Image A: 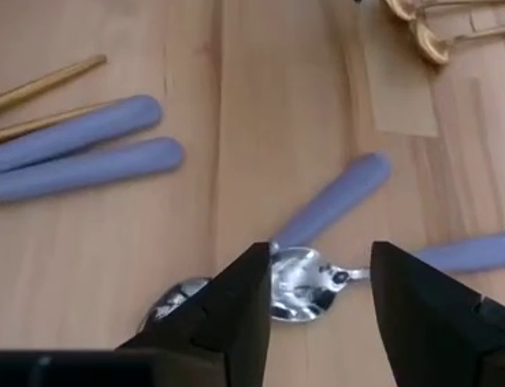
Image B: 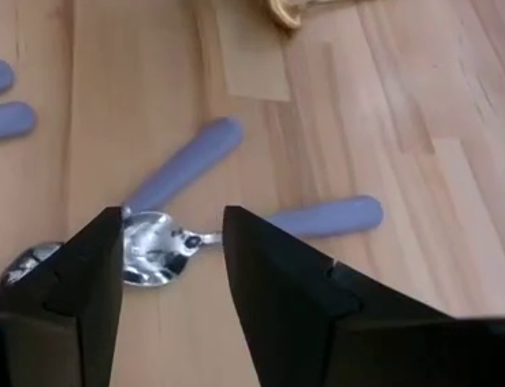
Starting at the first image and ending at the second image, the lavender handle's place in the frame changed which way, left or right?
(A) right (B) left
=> (B)
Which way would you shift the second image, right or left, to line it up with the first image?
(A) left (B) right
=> (B)
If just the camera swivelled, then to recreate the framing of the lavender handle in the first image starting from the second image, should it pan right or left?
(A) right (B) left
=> (B)
